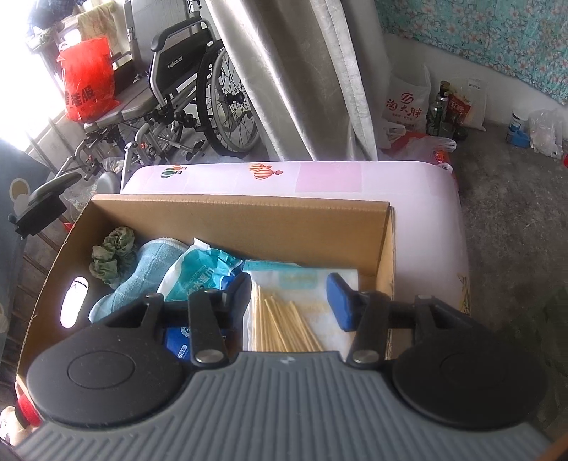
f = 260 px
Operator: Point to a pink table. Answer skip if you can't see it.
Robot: (320, 177)
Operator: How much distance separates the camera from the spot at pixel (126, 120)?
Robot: roughly 27.6 inches
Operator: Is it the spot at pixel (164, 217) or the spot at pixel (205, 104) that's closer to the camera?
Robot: the spot at pixel (164, 217)
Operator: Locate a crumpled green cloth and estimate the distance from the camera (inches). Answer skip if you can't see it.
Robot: (112, 257), 11.6 inches
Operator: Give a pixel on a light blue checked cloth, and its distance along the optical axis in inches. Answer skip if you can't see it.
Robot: (142, 277), 10.5 inches
